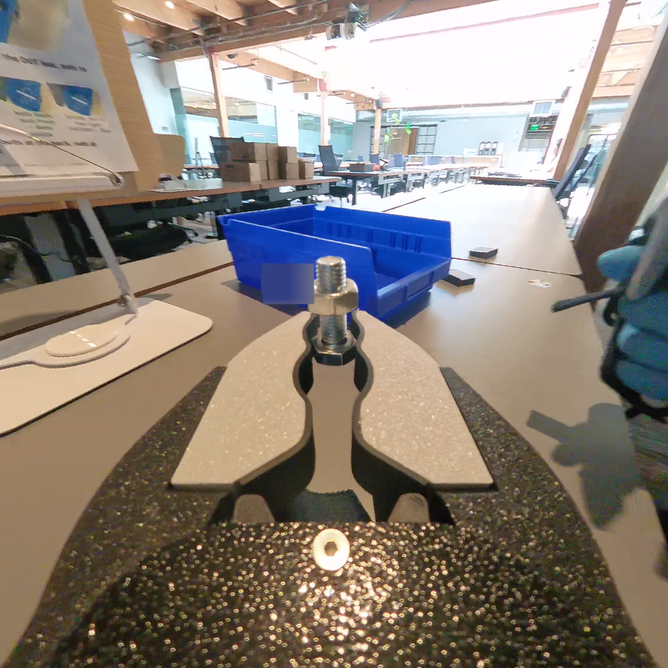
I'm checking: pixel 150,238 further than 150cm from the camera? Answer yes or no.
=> yes
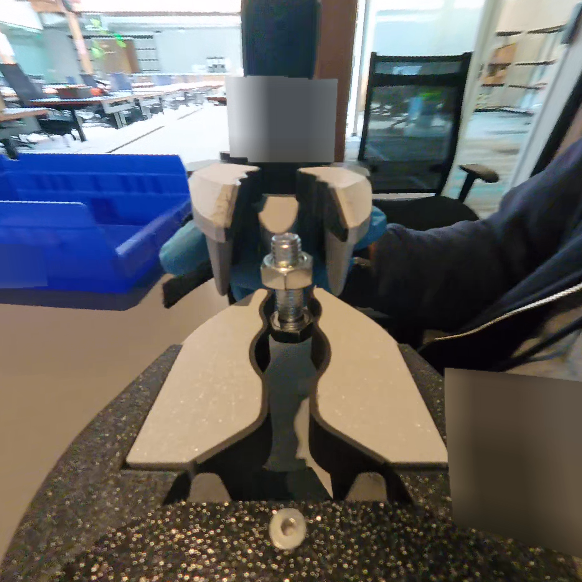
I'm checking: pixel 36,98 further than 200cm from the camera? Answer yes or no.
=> yes
